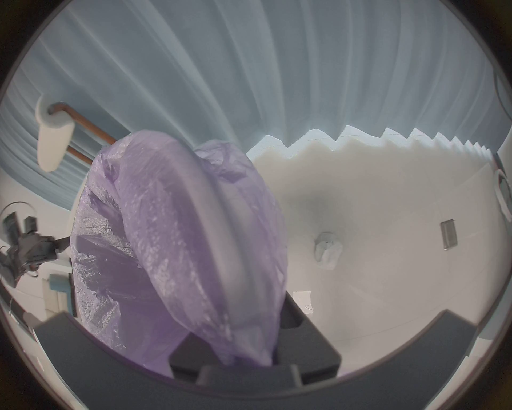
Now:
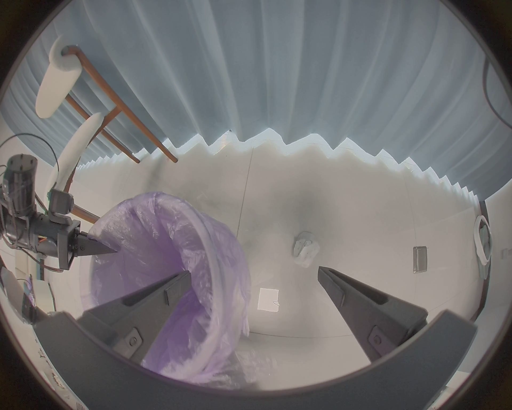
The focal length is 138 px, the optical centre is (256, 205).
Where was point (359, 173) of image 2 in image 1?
[369, 159]
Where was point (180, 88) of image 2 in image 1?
[171, 119]
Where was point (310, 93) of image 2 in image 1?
[298, 91]
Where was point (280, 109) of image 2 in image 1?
[273, 114]
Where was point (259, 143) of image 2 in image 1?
[261, 152]
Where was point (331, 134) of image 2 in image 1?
[329, 126]
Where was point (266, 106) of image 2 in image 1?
[258, 115]
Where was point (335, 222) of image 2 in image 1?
[354, 216]
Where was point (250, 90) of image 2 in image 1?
[238, 104]
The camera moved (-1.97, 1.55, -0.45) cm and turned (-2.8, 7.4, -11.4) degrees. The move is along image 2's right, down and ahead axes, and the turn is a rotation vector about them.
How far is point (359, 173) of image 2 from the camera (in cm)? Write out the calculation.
Same point in image 1: (369, 159)
Lens distortion: too large to triangulate
Estimated depth ≈ 49.6 cm
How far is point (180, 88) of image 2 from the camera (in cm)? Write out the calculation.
Same point in image 1: (171, 119)
Lens distortion: too large to triangulate
Estimated depth ≈ 33.7 cm
